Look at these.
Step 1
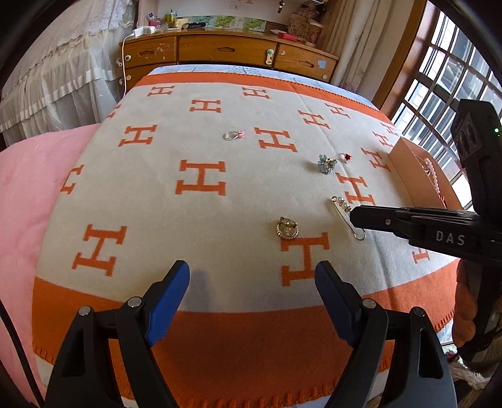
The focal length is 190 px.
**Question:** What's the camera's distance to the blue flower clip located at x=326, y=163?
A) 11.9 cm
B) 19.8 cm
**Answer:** B)

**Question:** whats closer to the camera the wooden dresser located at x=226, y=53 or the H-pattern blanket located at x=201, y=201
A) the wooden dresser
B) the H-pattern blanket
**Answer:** B)

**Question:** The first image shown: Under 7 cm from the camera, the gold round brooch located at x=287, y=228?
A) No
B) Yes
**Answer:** A)

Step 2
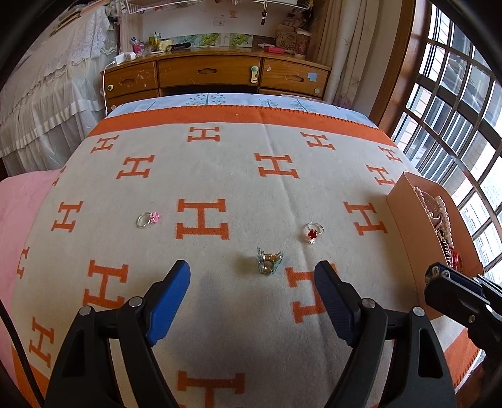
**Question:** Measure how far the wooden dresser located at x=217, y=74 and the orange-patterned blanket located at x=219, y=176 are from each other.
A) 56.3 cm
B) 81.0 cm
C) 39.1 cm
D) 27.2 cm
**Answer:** B)

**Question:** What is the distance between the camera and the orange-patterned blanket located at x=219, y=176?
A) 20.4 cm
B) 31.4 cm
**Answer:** A)

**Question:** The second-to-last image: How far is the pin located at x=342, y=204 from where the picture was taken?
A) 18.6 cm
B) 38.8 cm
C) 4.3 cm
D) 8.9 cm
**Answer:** A)

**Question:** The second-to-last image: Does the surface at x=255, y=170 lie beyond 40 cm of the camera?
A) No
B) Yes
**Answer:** A)

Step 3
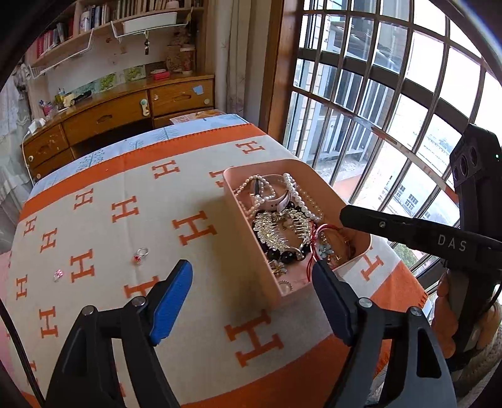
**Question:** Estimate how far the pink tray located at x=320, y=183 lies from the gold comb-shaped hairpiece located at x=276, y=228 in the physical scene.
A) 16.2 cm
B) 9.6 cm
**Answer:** B)

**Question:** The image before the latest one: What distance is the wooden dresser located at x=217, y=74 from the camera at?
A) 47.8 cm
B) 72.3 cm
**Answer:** B)

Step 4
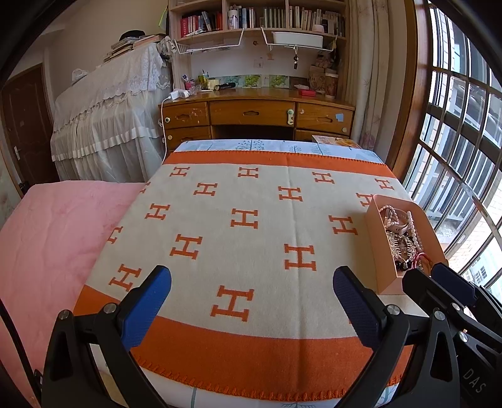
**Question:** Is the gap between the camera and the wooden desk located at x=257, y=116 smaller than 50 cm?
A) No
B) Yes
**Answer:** A)

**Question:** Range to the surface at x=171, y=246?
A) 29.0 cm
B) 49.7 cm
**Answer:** A)

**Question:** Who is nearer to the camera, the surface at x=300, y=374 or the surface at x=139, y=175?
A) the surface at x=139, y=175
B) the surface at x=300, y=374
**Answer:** B)

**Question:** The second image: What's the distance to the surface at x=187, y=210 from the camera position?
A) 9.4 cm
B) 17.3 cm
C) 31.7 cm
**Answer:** B)

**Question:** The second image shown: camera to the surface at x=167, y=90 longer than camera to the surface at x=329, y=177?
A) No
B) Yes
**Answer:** B)

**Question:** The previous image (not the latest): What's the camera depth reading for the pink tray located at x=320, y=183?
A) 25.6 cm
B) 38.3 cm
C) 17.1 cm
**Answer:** A)

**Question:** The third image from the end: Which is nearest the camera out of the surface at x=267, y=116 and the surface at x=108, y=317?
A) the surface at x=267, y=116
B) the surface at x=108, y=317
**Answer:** B)

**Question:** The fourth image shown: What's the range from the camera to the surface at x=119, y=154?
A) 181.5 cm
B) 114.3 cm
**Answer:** B)

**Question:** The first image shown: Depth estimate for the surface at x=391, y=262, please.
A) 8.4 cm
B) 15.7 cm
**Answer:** B)

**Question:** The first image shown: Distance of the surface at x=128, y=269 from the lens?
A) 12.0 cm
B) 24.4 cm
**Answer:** A)

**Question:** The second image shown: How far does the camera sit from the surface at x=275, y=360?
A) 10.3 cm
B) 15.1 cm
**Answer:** A)

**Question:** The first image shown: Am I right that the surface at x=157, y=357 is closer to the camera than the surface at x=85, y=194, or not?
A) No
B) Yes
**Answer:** B)

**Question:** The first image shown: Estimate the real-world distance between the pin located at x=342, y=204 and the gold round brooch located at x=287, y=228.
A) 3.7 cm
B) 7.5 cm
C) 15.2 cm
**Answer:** B)

